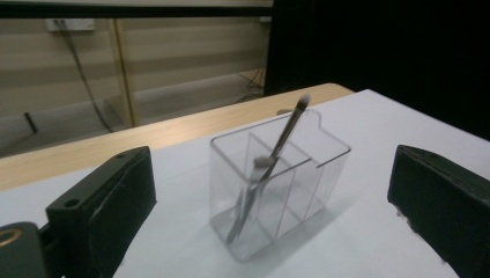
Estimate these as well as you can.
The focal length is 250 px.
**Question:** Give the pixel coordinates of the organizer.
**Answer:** column 277, row 185

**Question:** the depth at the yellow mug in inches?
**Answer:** Not found.

